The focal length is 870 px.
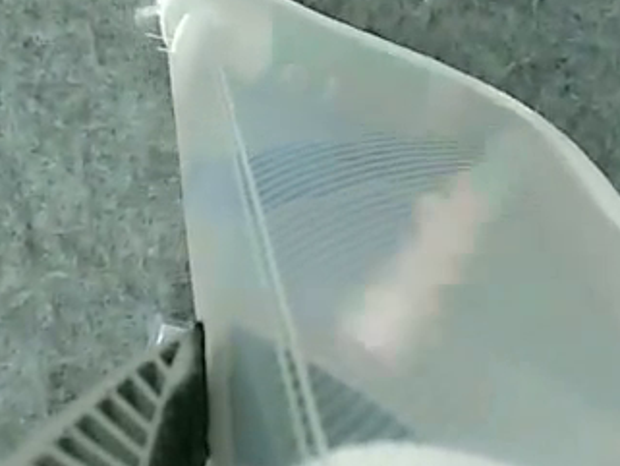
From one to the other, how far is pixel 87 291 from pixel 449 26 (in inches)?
5.34

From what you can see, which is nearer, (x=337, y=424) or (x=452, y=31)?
(x=337, y=424)

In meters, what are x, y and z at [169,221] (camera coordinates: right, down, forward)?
(-0.042, -0.003, 0.259)

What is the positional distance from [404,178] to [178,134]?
0.221ft

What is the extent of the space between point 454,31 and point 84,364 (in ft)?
0.496

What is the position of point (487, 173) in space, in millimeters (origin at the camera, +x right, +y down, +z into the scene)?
(56, -19, 276)

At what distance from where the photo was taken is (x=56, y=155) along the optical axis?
25.2 centimetres

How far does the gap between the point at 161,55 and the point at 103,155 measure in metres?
0.034

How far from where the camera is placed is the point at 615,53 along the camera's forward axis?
28.0 cm

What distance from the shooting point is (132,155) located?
25.6cm

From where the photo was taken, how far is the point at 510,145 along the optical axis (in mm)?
278

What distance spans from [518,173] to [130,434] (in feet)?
0.649

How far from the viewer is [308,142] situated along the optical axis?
24.7 cm

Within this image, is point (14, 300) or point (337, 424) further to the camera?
point (14, 300)

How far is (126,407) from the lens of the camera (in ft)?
0.372

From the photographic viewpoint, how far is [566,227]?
282 millimetres

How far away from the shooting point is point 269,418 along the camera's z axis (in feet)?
0.361

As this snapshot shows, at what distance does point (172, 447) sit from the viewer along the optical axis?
112 millimetres

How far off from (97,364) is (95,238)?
1.49 inches

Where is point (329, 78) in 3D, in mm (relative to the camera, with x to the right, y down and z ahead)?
(6, -46, 262)

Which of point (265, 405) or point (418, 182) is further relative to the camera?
point (418, 182)
